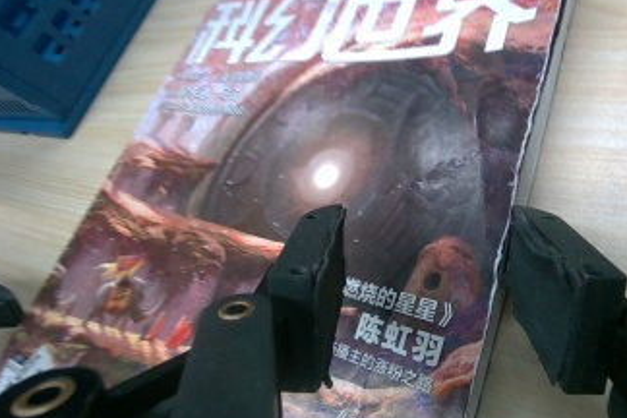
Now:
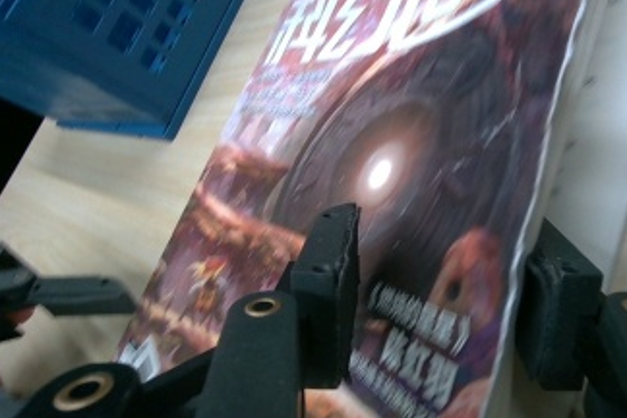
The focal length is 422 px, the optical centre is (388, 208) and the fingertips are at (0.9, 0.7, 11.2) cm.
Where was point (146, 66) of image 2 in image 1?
[38, 54]
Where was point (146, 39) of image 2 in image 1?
[42, 25]
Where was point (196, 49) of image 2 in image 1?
[102, 43]
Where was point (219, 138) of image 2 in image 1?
[132, 134]
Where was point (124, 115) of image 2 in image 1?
[8, 106]
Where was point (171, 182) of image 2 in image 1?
[67, 182]
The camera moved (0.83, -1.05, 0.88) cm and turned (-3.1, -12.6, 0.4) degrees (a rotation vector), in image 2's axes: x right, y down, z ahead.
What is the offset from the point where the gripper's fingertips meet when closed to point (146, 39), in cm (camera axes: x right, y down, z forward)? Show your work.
Match in image 1: (42, 25)
Lens distortion: small
Corrected for the turn = (42, 25) rotated by (3.1, 12.6, -0.4) degrees = (169, 26)
Shift in x = 169 − 146 = 23 px
Pixels from centre = 169 − 388 = -219 px
Depth = (focal length × move right − pixels from centre × move ahead) ÷ shift = (422 × 0.83 − (-219) × 0.88) ÷ 23 = (350.26 − (-192.72)) ÷ 23 = 542.98 ÷ 23 = 23.6 cm
Right of the camera ≈ -13.7 cm
Down from the camera ≈ -9.5 cm
Offset = (right, down, depth) − fingertips = (-13.7, -9.5, 23.6) − (0.9, 0.7, 11.2) = (-14.6, -10.2, 12.4) cm
Between the fingers? no
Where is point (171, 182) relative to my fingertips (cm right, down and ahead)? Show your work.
Match in image 1: (67, 182)
Lens distortion: small
Corrected for the turn = (67, 182) rotated by (3.1, 12.6, -0.4) degrees = (193, 165)
Shift in x = 193 − 171 = 22 px
Pixels from centre = 193 − 388 = -195 px
Depth = (focal length × move right − pixels from centre × move ahead) ÷ shift = (422 × 0.83 − (-195) × 0.88) ÷ 22 = (350.26 − (-171.6)) ÷ 22 = 521.86 ÷ 22 = 23.7 cm
Right of the camera = (x − centre x) × depth ÷ focal length = (171 − 388) × 23.7 ÷ 422 = -12.2 cm
Down from the camera = (y − centre y) × depth ÷ focal length = (182 − 208) × 23.7 ÷ 422 = -1.5 cm
Offset = (right, down, depth) − fingertips = (-12.2, -1.5, 23.7) − (0.9, 0.7, 11.2) = (-13.1, -2.2, 12.5) cm
Between the fingers? no
